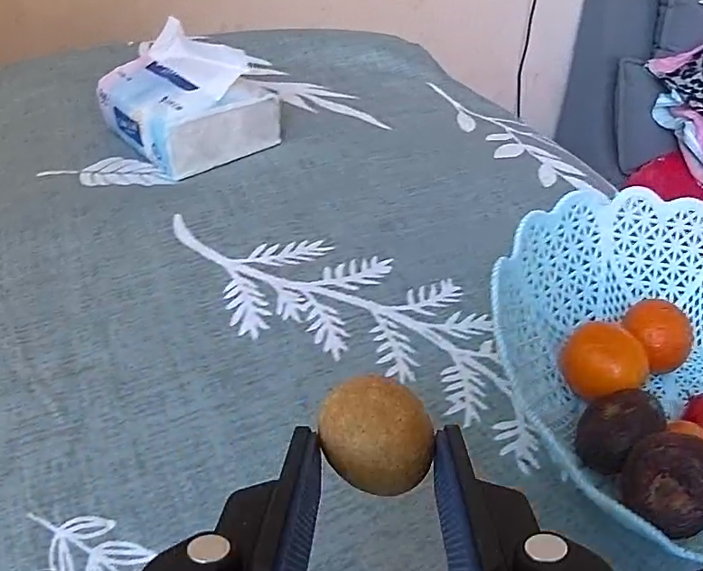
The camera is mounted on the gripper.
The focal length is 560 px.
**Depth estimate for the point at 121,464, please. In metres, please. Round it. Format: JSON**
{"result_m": 0.20}

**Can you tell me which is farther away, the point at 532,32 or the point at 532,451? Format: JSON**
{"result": "point at 532,32"}

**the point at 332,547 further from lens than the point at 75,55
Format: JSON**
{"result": false}

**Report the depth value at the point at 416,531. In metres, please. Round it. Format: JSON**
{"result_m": 0.19}

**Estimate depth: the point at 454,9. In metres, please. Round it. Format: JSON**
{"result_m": 1.25}

